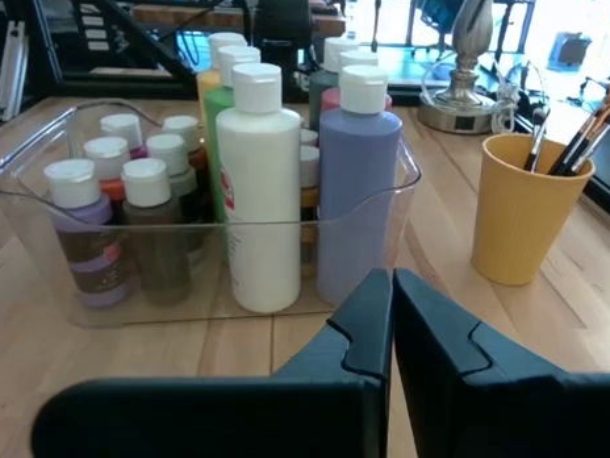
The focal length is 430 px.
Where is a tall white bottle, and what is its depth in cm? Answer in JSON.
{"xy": [258, 127], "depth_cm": 22.9}
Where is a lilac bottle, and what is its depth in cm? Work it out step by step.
Location: (359, 128)
Edges: (321, 184), (392, 186)
Size in pixels = √((392 − 321)² + (186 − 184)²) = 71 px
Physical size ≈ 4.4 cm
Distance from the camera = focal length × physical size / size in pixels = 430 × 4.4 / 71 = 26.6 cm
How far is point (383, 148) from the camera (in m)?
0.247
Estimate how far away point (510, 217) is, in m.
0.315
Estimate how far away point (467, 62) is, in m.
0.638
